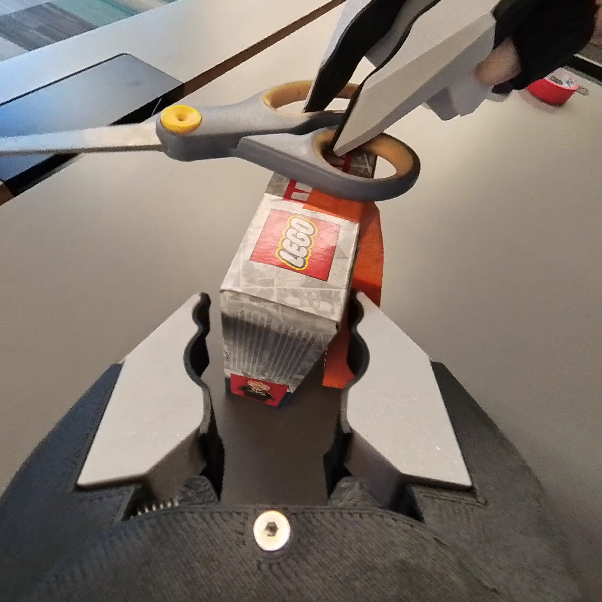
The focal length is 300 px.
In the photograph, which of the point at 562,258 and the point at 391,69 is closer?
the point at 391,69

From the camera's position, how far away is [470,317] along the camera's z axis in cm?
31.9

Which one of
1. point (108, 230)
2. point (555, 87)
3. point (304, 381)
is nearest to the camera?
point (304, 381)

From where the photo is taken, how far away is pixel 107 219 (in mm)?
274

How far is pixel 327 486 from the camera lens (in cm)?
20.5

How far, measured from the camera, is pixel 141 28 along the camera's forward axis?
452 millimetres

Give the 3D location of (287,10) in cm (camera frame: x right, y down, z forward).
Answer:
(-3.0, -53.4, 59.9)

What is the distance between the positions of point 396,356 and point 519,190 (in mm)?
491

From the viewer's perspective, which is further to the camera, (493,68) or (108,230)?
(108,230)

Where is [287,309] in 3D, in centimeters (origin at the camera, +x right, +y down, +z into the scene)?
(-0.5, 0.4, 10.7)

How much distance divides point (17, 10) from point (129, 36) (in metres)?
2.284

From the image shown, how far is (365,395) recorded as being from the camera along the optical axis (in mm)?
80

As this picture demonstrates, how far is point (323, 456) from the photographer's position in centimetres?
21.5

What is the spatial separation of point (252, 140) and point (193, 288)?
158 millimetres

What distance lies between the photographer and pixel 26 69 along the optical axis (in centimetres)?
35.1

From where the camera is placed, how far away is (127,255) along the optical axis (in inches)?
10.25

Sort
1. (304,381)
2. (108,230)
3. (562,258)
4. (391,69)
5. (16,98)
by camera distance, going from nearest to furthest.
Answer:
(391,69), (304,381), (108,230), (16,98), (562,258)

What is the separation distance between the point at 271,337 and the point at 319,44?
0.625m

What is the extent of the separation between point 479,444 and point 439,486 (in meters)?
0.015

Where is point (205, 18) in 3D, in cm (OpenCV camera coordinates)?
(-15.8, -45.3, 51.2)

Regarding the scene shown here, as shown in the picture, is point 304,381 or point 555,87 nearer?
point 304,381

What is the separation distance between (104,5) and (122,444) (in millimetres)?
2960

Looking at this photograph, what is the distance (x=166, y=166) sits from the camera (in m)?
0.326
